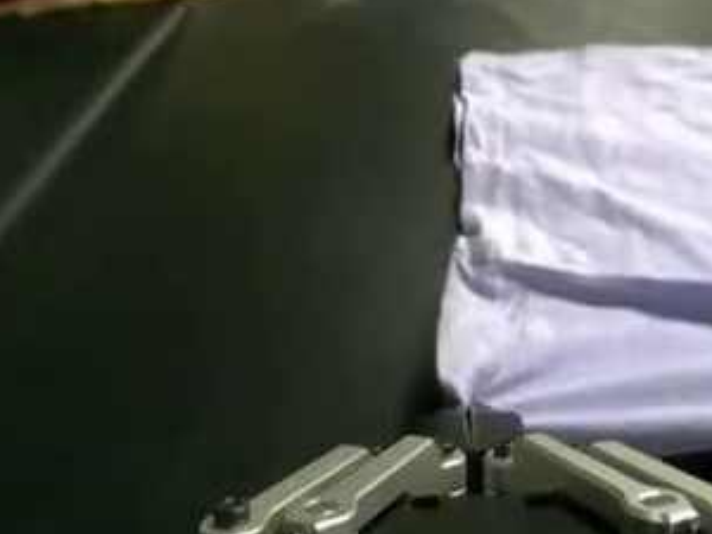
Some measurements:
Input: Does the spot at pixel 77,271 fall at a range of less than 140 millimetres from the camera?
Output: no
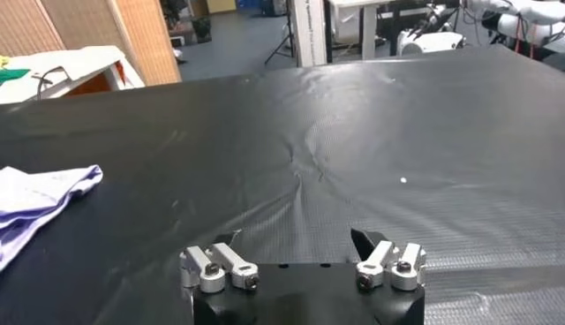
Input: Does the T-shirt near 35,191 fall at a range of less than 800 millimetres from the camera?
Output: yes
